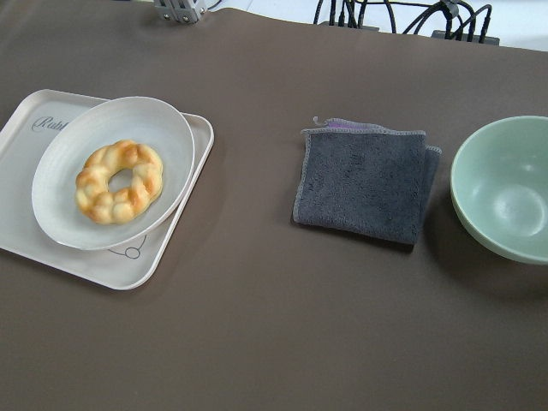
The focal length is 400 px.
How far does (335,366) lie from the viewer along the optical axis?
34.3 cm

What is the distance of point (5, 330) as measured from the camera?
0.419 meters

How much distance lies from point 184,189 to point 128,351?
6.67 inches

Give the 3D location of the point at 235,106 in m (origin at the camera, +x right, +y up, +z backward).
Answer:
(-0.048, 0.121, -0.489)

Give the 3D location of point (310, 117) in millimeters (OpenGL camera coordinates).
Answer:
(41, 101, -461)

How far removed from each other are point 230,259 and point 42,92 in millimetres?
385

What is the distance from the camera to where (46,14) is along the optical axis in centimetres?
65.5

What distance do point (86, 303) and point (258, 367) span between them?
0.643 ft

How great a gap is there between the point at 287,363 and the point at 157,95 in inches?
14.67

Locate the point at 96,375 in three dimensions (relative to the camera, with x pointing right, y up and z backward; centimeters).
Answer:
(-17.2, -16.5, -38.0)

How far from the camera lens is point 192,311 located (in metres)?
0.389

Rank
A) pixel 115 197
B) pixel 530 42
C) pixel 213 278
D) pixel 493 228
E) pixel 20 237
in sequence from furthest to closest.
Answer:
pixel 530 42, pixel 20 237, pixel 115 197, pixel 213 278, pixel 493 228

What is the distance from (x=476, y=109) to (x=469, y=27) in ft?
0.606

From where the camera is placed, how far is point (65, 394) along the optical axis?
37.7cm

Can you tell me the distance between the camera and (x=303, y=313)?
0.367 meters

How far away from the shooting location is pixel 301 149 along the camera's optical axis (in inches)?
17.52

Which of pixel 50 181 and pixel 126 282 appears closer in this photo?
pixel 126 282

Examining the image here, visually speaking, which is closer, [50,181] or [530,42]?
[50,181]

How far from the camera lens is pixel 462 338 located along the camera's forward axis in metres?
0.333

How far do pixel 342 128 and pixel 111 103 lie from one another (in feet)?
0.939

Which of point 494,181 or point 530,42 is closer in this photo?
point 494,181

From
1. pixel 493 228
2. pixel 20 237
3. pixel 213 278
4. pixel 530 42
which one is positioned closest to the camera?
pixel 493 228

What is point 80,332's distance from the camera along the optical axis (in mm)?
402
